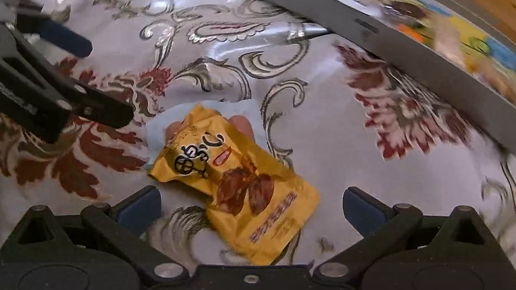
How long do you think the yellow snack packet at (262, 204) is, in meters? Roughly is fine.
0.10 m
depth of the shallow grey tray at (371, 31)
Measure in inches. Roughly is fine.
9 in
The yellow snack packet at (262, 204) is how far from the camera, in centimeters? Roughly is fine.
16 cm
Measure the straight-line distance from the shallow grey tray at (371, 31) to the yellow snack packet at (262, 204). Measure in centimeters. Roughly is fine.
18 cm
